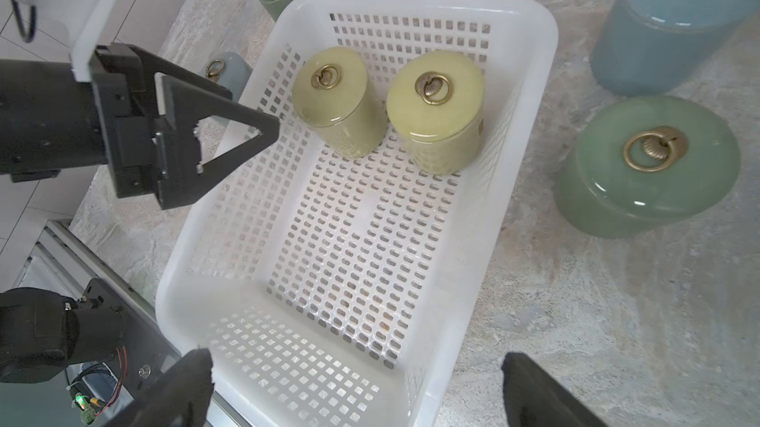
If a sheet were pulled sideways across the picture so it covered the green canister located at (652, 165) before the yellow-green tea canister located at (336, 101), which side would it come from, left or right?

Right.

If the two objects were slid sideways until they lined up along the camera's line of sight, which would block the other from view, the green canister located at (652, 165) or the yellow-green tea canister located at (336, 101)?

The green canister.

Suppose a check flags an error unless the green canister located at (652, 165) sits right of the gripper from the camera's view. Would the check pass?

Yes.

